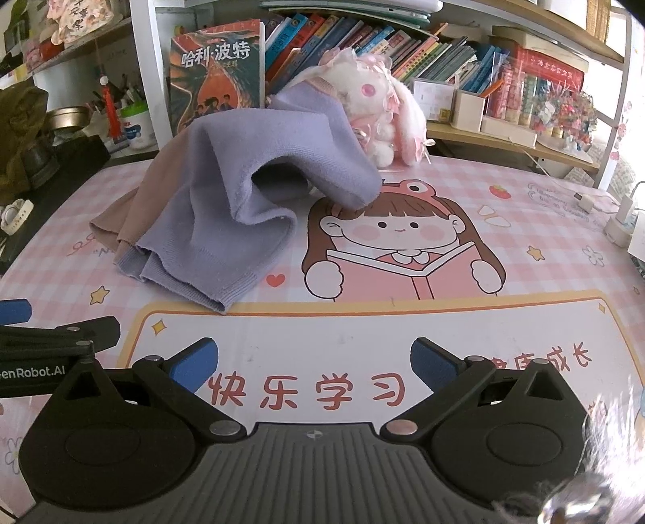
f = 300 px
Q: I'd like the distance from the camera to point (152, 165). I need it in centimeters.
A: 34.9 cm
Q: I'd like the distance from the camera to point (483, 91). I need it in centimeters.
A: 40.8 cm
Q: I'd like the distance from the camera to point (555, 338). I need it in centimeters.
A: 20.3 cm
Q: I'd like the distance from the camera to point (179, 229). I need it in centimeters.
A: 29.3 cm
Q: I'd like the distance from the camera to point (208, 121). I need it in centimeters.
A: 25.0 cm
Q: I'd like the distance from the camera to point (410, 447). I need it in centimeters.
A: 4.8 cm
